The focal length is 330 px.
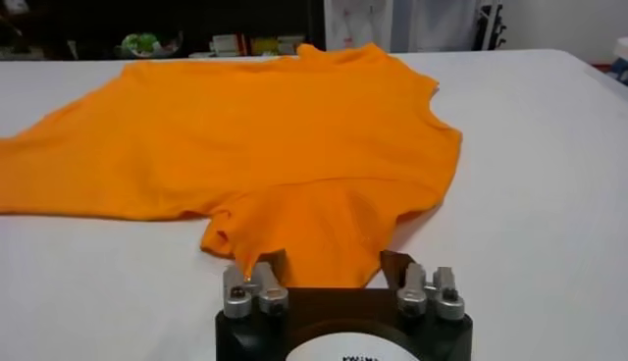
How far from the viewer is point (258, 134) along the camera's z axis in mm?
388

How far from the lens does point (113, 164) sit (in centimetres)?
35.1

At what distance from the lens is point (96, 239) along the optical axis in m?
0.266

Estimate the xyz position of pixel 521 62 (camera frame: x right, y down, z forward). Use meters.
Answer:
(0.337, -0.201, 0.532)

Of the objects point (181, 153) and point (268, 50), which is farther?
point (268, 50)

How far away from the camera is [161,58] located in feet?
5.796

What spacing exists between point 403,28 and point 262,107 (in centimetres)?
156.0

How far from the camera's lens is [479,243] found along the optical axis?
0.240 metres

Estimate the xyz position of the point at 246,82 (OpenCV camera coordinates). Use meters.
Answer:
(-0.115, -0.164, 0.525)

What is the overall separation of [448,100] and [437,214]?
0.760 feet

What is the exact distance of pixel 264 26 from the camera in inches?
71.14

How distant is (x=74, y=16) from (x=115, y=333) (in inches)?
95.43

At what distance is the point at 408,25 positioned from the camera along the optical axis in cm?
170.4

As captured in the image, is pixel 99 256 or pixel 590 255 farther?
pixel 99 256

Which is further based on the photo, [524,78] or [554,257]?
[524,78]

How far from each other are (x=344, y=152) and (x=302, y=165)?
4.9 cm

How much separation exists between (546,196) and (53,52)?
8.419 feet

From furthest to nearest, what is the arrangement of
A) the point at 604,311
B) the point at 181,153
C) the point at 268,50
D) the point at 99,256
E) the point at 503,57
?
1. the point at 268,50
2. the point at 503,57
3. the point at 181,153
4. the point at 99,256
5. the point at 604,311

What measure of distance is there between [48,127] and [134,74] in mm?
196

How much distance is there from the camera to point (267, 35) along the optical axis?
1.810 metres

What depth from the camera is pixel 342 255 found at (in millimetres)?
229

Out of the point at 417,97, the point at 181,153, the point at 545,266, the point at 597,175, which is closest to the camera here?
the point at 545,266

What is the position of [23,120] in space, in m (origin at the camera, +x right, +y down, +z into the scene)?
(-0.433, -0.094, 0.473)
